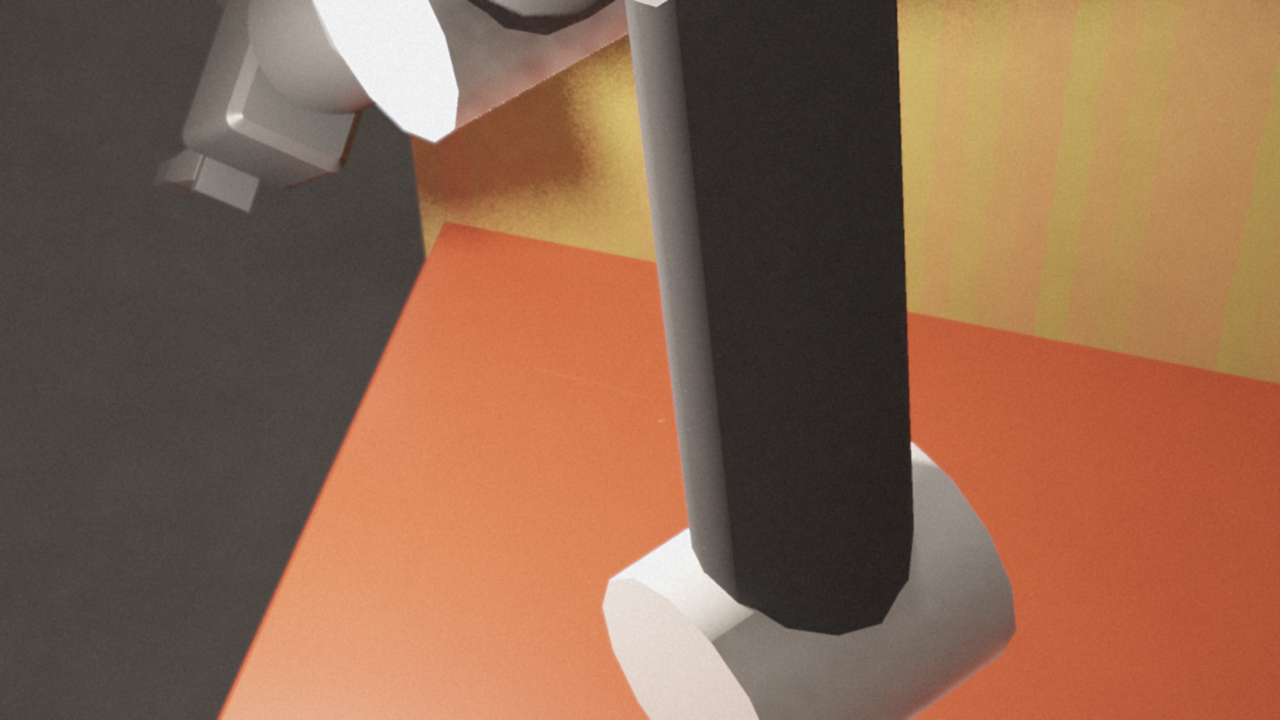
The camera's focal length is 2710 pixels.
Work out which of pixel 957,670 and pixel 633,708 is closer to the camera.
pixel 957,670

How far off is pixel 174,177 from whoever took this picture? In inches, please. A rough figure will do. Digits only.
40

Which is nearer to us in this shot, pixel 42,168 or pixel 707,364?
pixel 707,364

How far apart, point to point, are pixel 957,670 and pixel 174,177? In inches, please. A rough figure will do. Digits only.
15

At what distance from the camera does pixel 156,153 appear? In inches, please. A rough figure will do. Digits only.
86

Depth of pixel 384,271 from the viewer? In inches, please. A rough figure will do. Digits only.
82

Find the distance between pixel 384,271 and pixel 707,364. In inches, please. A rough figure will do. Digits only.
55

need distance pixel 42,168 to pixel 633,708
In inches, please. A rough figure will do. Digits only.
50

